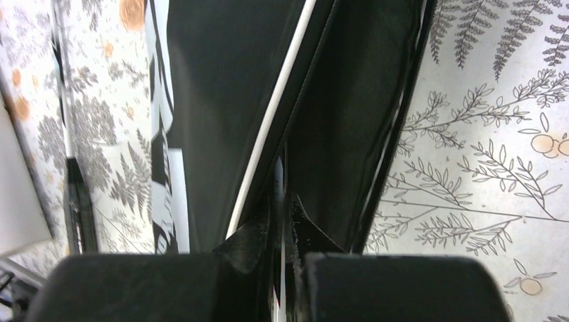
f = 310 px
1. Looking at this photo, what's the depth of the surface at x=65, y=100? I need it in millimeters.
337 millimeters
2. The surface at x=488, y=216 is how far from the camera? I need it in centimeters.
16.7 centimeters
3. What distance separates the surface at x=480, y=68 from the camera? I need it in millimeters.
161 millimeters
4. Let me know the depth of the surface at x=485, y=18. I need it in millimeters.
157 millimeters
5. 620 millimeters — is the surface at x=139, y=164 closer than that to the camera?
Yep
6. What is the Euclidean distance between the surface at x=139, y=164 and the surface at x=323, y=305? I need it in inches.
11.8 inches
